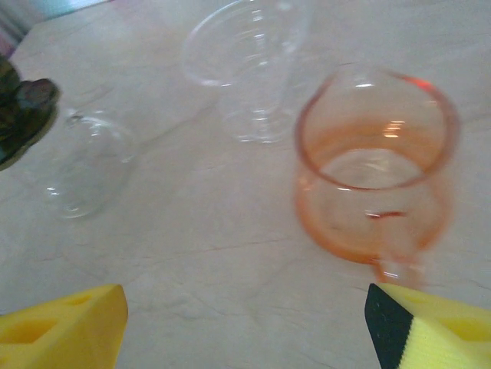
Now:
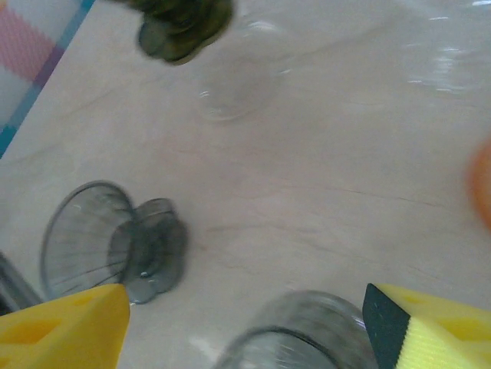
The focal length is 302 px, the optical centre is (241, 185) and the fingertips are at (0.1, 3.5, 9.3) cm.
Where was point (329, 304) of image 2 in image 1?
out of view
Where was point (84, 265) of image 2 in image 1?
out of view
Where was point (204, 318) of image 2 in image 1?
out of view
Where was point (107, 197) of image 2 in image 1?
out of view
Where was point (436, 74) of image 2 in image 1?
[257, 131]
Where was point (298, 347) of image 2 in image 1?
out of view
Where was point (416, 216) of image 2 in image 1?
[267, 255]
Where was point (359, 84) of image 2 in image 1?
[200, 153]
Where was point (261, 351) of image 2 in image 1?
out of view
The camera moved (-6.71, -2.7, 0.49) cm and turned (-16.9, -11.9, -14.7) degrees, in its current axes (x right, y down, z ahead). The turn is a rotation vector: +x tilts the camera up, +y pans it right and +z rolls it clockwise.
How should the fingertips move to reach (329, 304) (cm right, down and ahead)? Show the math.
Same point in image 1: out of view, so can't triangulate
Estimated depth: about 22.6 cm
Right of the camera = (x - centre x) * depth / focal length = (329 - 241) * 22.6 / 302 = 6.6 cm
Down from the camera = (y - centre y) * depth / focal length = (304 - 185) * 22.6 / 302 = 8.9 cm
Offset = (right, down, depth) - fingertips = (6.6, 8.9, 22.6) - (0.1, 3.5, 9.3) = (6.5, 5.4, 13.3) cm
If I closed now, would that point be between the fingertips? no
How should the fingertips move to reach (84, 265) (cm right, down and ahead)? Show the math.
Same point in image 1: out of view, so can't triangulate
Estimated depth: about 27.4 cm
Right of the camera: about -14.4 cm
Down from the camera: about 7.3 cm
Offset = (right, down, depth) - fingertips = (-14.4, 7.3, 27.4) - (0.1, 3.5, 9.3) = (-14.5, 3.8, 18.1) cm
If I closed now, would that point be between the fingertips? no
